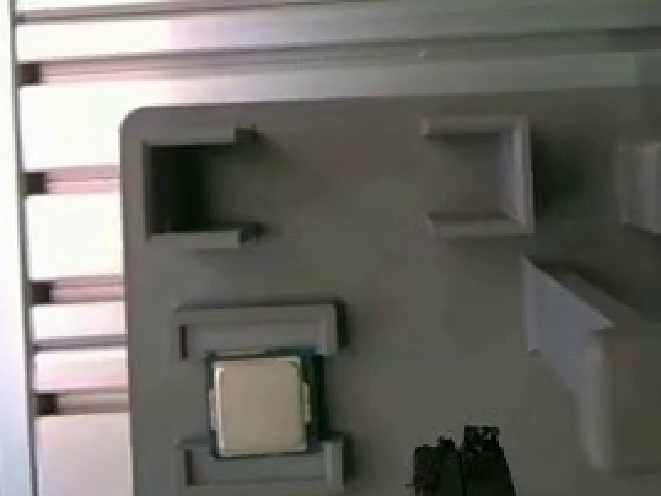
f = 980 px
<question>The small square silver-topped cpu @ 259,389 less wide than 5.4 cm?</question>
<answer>yep</answer>
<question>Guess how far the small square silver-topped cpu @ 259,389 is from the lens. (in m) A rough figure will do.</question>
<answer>Depth: 0.33 m.</answer>
